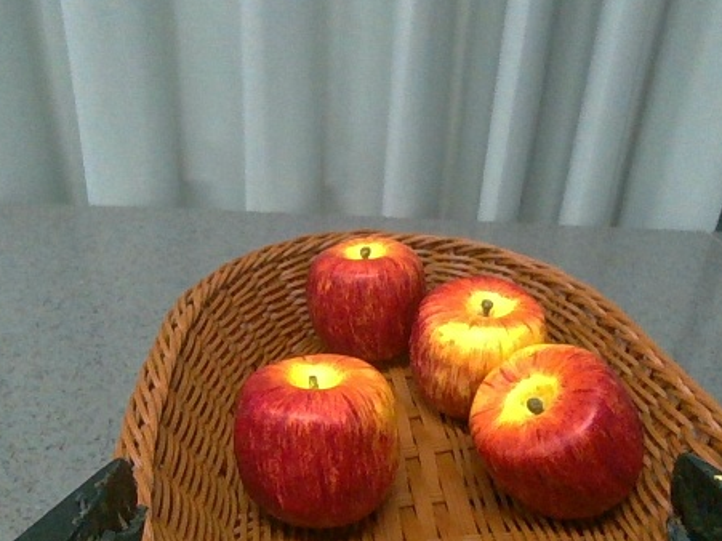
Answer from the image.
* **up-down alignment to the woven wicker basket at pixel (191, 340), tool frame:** down 95 millimetres
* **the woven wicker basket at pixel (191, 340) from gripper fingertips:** 233 millimetres
